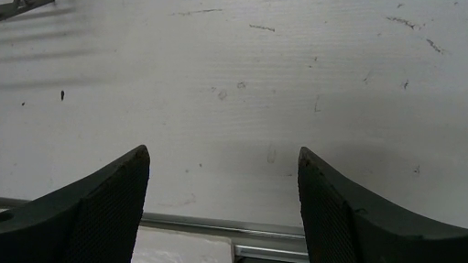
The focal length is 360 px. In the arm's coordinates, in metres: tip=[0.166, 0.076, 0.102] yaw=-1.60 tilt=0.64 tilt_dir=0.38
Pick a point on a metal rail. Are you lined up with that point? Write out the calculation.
Metal rail: pixel (219, 222)
Where the gripper would land if lowered vertically: (269, 98)
Gap right in the picture ≈ -0.037 m
Gap up in the picture ≈ -0.103 m
Picture right, in the arm's axes = (cos(yaw), sin(yaw)) = (cos(-1.60), sin(-1.60)) = (-0.029, -1.000)
Picture up, in the arm's axes = (-sin(yaw), cos(yaw)) = (1.000, -0.029)
Move = gap right × picture right + gap up × picture up = -0.037 × (-0.029, -1.000) + (-0.103) × (1.000, -0.029) = (-0.102, 0.040) m
Goal = tip + move = (0.166, 0.076) + (-0.102, 0.040) = (0.064, 0.116) m
Distance to move = √((-0.102)² + 0.040²) = 0.110 m
Lined up (within 0.02 m)? 0.110 ≥ 0.02, so no
